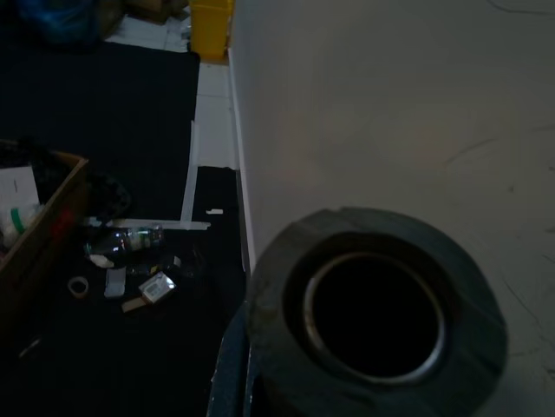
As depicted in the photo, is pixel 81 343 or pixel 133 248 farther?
pixel 133 248

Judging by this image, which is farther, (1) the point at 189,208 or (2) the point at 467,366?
(1) the point at 189,208

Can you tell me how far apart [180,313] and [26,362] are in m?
0.283

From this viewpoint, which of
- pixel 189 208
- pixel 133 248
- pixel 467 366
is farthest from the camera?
pixel 189 208

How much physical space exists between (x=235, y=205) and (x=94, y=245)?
0.377 metres

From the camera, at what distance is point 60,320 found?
70.3cm

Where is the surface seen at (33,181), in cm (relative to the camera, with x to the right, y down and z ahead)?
(-51.7, -5.3, 74.0)

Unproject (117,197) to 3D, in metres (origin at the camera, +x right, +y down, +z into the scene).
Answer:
(-0.419, -0.022, 0.919)

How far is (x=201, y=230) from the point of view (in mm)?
930

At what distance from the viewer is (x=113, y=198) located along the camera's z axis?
91.2cm

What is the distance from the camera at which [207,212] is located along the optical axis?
97.7cm

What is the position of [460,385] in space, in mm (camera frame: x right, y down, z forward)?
(34, 33, 65)

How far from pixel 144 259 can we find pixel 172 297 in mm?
120

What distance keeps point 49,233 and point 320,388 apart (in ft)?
2.637

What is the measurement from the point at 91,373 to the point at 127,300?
152 mm

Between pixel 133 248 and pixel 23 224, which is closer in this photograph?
pixel 23 224

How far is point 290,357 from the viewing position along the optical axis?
2.86 inches

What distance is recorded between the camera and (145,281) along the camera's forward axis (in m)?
0.793

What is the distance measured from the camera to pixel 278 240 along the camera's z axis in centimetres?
7.8

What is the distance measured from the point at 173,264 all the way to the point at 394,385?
32.39 inches

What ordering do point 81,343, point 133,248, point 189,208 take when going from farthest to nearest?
point 189,208
point 133,248
point 81,343

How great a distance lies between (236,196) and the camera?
1044 millimetres

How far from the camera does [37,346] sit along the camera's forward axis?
664 mm
